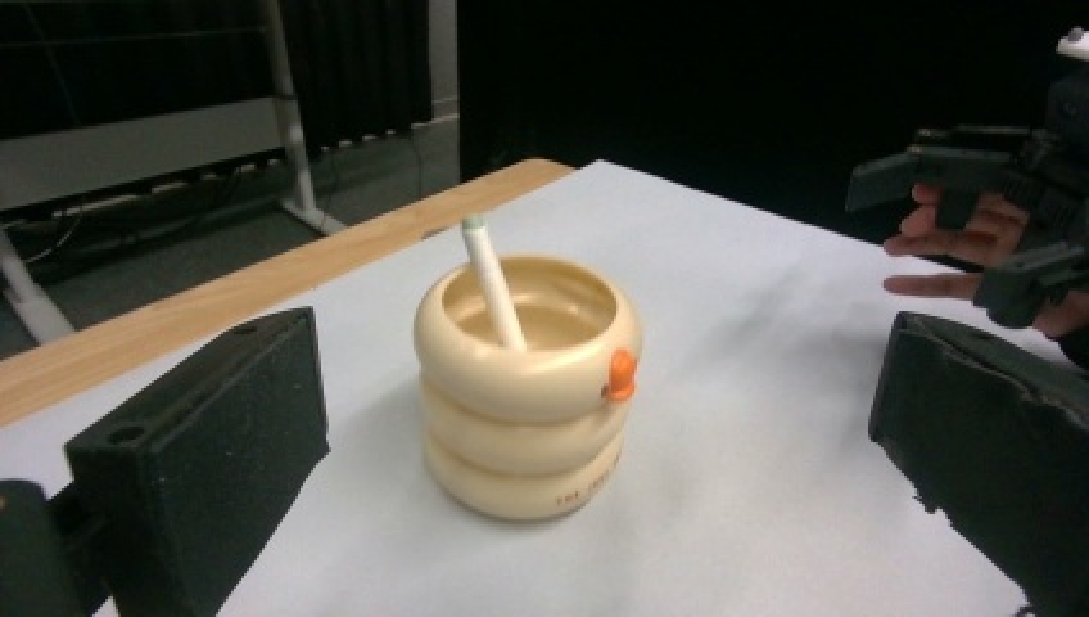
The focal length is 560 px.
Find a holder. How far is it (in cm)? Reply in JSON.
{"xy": [527, 386], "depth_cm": 21.8}
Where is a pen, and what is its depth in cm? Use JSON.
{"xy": [491, 284], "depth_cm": 22.9}
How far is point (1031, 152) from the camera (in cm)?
29.0
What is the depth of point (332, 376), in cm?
34.4
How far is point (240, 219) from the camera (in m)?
1.83
